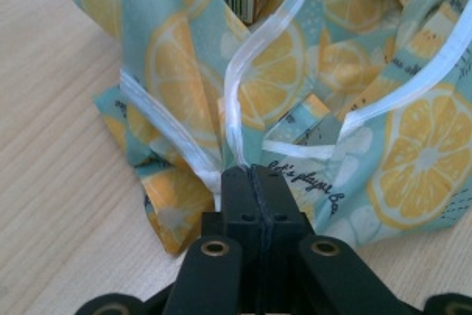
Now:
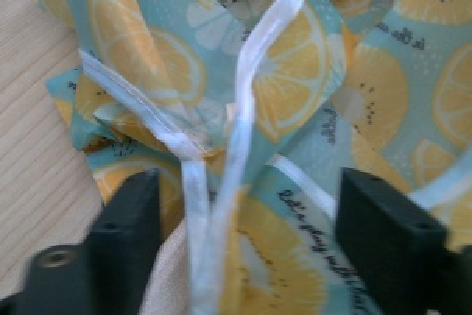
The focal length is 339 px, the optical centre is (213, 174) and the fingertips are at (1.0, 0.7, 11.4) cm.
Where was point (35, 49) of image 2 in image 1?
[75, 66]
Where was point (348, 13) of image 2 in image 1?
[361, 29]
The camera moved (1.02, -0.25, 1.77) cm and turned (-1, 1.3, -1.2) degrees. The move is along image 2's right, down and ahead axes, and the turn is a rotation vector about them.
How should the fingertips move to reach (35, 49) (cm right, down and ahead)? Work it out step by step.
Same point in image 1: (75, 66)
Lens distortion: small
Corrected for the turn = (75, 66) rotated by (1, -1.3, 1.2) degrees = (68, 55)
Shift in x = 68 - 35 = 33 px
Pixels from centre = 68 - 213 = -145 px
Depth = (focal length * move right - pixels from centre * move ahead) / shift = (339 * 1.02 - (-145) * 1.77) / 33 = (345.78 - (-256.65)) / 33 = 602.43 / 33 = 18.3 cm
Right of the camera ≈ -9.7 cm
Down from the camera ≈ -6.9 cm
Offset = (right, down, depth) - fingertips = (-9.7, -6.9, 18.3) - (1.0, 0.7, 11.4) = (-10.7, -7.6, 6.9) cm
Is that point where the fingertips would close? no
